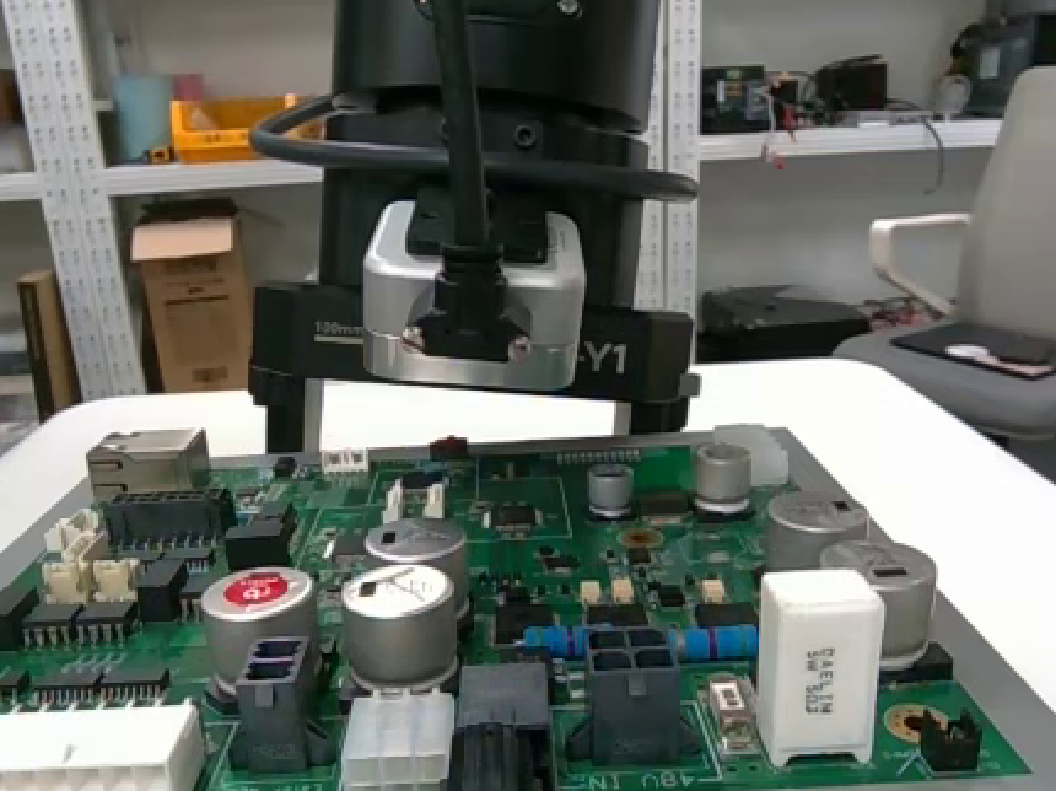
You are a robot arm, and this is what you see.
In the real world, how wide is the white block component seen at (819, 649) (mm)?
16 millimeters
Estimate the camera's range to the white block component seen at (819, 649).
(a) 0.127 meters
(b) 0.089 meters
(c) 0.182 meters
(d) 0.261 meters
(a) 0.127 meters
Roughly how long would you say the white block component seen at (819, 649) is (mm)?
25 millimeters
